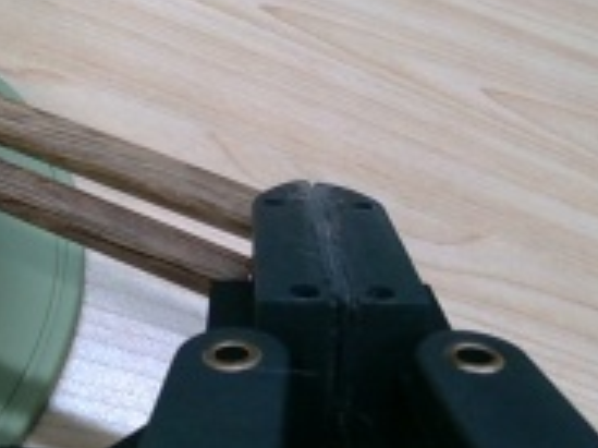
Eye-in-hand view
1. What distance separates the spot at pixel x=589, y=194 from the camera? Roughly is fine.
Approx. 21 cm
2. What distance separates the spot at pixel x=566, y=220 from the camera? Roughly is fine.
Approx. 20 cm
3. What distance separates the spot at pixel x=223, y=50 from the camera? Roughly is fine.
Approx. 21 cm
4. What distance separates the spot at pixel x=11, y=57 from the camera? Roughly is fine.
Approx. 19 cm
5. What distance separates the spot at pixel x=325, y=174 from the camera? Roughly is fine.
Approx. 19 cm
6. What distance separates the spot at pixel x=374, y=276 from the camera? Roughly is fine.
Approx. 9 cm
7. Depth estimate for the spot at pixel x=47, y=256, please. Roughly is fine.
Approx. 15 cm
8. Give me the direct distance from the spot at pixel x=589, y=194 to the spot at pixel x=374, y=276. Roughly is fine.
Approx. 15 cm
